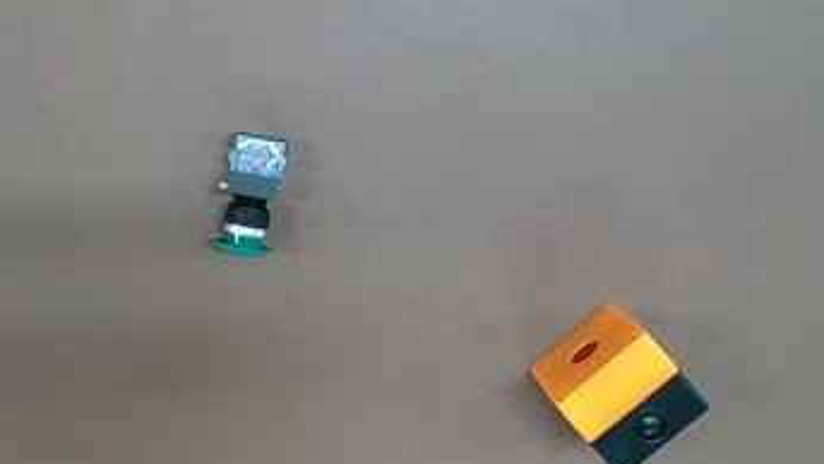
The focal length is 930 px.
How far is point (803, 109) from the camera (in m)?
0.614
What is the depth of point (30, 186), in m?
0.626
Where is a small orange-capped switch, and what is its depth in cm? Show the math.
Position in the image: (611, 378)
Opposite edges: (572, 333), (664, 444)
Apparent size = sqrt((664 - 572)^2 + (444 - 333)^2) = 144 px
Real size ≈ 9.2 cm
Distance = focal length * real size / apparent size = 930 * 9.2 / 144 = 59.4 cm
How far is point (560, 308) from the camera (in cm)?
63.7
